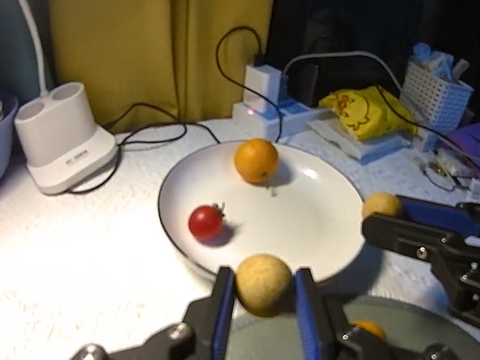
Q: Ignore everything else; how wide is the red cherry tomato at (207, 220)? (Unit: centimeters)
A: around 2.7 centimeters
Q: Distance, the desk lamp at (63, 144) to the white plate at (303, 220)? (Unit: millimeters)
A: around 268 millimeters
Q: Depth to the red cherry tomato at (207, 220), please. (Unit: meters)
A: around 0.219 meters
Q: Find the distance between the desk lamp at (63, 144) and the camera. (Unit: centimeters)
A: around 26.4 centimeters
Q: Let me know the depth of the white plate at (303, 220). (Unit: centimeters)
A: around 26.5 centimeters
